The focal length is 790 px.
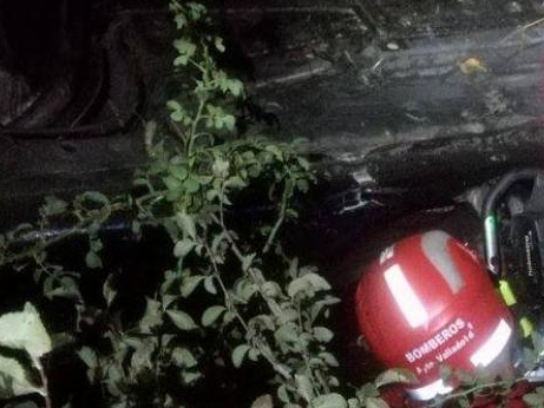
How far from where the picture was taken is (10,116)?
3.58 m

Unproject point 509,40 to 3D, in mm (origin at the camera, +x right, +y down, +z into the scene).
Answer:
(1054, -736, 3387)

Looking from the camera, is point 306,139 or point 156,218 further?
point 306,139

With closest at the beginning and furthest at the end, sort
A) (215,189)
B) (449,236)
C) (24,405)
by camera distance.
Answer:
1. (24,405)
2. (215,189)
3. (449,236)

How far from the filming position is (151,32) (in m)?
3.38

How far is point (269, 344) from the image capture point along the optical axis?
2.27 m

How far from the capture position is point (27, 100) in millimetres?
3618

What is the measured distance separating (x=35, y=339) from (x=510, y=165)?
7.38ft

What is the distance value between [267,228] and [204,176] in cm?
34

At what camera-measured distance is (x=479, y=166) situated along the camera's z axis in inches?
120

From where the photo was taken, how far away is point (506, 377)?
214cm

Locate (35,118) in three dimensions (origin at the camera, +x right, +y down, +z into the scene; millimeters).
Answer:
(-909, -344, 3379)

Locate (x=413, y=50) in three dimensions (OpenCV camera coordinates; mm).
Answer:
(609, -671, 3359)

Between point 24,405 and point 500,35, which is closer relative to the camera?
point 24,405

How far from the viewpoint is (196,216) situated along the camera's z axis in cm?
207

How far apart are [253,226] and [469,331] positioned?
80 cm

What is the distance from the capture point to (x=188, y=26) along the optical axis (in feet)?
8.33

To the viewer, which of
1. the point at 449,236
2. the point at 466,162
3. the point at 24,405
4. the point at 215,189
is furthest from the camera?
the point at 466,162

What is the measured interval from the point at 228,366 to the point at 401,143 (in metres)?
1.06

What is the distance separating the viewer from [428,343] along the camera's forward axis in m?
2.30

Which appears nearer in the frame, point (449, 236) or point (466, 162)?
point (449, 236)

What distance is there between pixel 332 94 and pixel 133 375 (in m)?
1.59

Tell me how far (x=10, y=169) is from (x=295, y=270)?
1.25 meters
